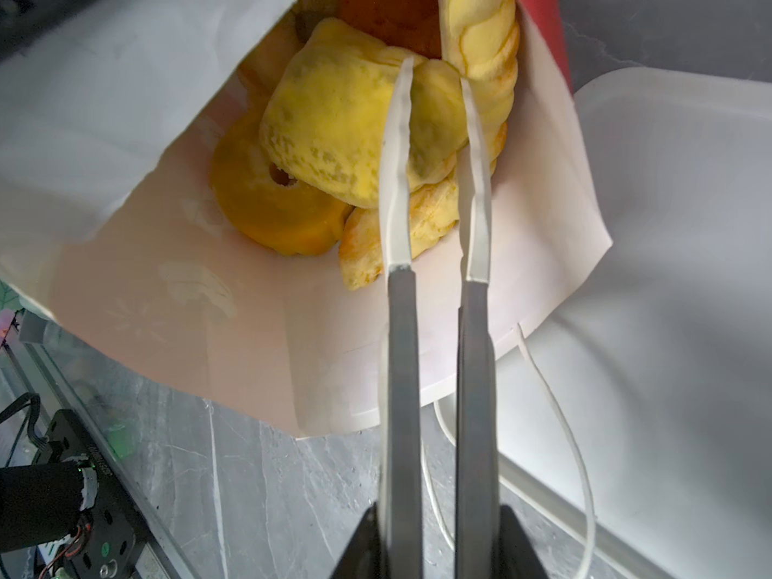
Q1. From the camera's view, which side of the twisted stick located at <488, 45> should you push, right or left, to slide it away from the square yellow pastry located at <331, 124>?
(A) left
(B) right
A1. (A)

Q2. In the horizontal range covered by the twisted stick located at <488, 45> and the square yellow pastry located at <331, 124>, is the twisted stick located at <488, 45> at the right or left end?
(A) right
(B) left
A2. (A)

